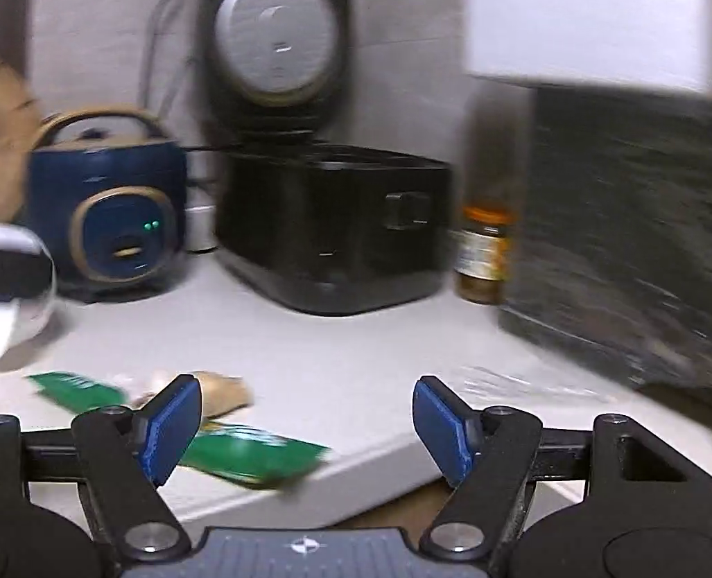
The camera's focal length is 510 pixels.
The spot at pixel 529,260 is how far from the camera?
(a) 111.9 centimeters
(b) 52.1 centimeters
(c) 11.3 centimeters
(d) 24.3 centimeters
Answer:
(b)
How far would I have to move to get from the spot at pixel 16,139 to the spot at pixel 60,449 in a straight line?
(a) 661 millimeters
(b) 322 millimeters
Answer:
(a)
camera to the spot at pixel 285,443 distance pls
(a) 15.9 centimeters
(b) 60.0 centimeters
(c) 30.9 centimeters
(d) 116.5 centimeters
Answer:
(c)
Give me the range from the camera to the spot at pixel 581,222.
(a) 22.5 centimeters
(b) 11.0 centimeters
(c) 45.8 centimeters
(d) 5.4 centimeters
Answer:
(c)
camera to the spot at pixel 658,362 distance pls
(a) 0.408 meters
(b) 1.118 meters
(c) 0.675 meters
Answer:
(a)
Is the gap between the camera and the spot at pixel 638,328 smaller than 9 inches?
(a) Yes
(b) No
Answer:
(b)
